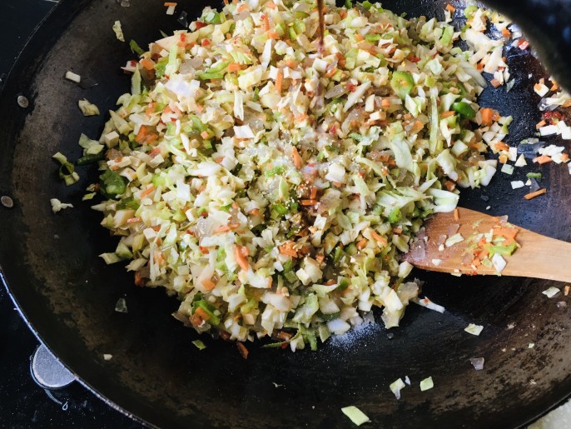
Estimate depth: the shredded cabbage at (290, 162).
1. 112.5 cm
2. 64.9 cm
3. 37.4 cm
3.
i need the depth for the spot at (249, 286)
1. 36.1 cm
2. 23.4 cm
1.
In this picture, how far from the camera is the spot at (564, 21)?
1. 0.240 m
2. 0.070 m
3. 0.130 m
1.
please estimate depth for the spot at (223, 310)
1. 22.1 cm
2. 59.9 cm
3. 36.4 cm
3.
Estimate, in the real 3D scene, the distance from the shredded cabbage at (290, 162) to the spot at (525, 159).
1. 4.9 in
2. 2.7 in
1.
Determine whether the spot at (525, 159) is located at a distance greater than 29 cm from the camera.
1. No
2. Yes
2.
